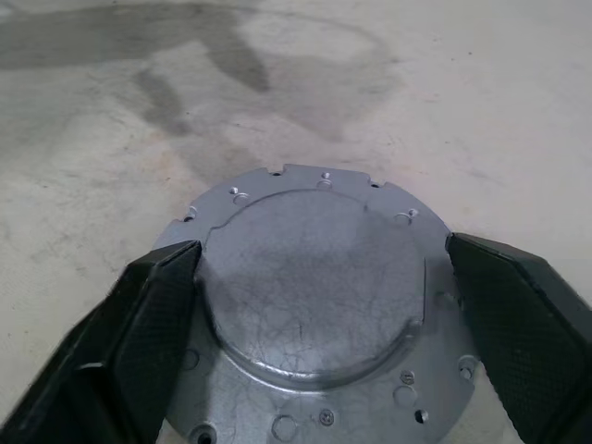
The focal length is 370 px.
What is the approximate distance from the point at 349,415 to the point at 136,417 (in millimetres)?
42

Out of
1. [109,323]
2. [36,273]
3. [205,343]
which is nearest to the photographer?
[109,323]

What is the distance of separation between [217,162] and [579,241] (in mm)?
144

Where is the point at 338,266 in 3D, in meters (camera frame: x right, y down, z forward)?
(0.012, 0.012, 0.095)

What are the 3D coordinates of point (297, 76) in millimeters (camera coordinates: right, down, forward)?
(3, -76, 191)

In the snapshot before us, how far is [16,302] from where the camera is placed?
0.112 meters

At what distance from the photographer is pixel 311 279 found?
0.093m

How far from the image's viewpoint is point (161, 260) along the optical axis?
8.2 cm

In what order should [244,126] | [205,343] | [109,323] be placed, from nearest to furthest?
[109,323] → [205,343] → [244,126]

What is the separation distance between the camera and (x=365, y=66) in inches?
7.81

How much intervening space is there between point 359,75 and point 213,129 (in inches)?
3.37

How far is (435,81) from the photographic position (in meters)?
0.192

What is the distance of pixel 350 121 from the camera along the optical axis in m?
0.172

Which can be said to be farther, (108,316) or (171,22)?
(171,22)

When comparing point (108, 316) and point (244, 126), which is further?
point (244, 126)

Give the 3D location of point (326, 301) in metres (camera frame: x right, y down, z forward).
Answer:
(0.008, 0.020, 0.090)

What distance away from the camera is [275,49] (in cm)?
20.2

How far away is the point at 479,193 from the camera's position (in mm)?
148

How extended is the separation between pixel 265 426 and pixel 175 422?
0.77 inches

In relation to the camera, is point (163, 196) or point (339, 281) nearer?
point (339, 281)

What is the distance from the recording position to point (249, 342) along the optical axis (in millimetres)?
83

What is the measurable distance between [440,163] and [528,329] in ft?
0.345

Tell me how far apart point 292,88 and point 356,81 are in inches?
1.35
